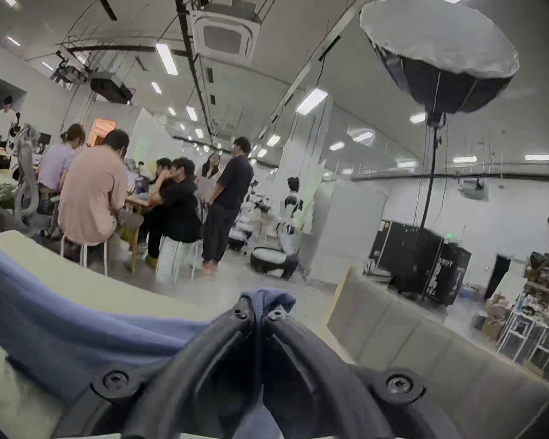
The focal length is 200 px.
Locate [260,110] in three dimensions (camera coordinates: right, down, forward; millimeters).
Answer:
(-457, -3806, 6279)

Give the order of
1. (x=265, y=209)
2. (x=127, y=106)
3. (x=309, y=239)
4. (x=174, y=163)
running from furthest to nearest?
(x=127, y=106), (x=309, y=239), (x=265, y=209), (x=174, y=163)

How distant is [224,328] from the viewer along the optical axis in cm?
8.0

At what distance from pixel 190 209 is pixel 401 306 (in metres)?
1.72

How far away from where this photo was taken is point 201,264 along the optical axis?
244.7cm

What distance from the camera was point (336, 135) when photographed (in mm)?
6019

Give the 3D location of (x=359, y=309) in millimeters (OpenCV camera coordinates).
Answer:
(374, 394, 772)

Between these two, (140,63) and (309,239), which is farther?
(140,63)

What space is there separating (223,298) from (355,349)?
1502 mm

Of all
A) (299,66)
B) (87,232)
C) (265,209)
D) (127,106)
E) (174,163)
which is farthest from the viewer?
(127,106)

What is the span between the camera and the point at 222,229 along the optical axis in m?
2.29

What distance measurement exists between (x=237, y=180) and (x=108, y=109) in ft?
19.58

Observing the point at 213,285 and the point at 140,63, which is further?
the point at 140,63

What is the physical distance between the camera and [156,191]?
1551mm

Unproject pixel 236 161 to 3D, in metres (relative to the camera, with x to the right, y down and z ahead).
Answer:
(-0.423, -0.655, 2.147)

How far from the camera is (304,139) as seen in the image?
5400mm

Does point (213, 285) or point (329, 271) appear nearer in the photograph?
point (213, 285)

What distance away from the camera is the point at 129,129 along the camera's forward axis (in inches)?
177.86

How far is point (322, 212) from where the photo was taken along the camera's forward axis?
3.05 meters

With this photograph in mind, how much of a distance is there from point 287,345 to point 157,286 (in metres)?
2.08

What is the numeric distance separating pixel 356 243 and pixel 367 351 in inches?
105.18

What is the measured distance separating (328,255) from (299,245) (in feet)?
2.00

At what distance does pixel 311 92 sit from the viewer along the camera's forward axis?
11.002 feet
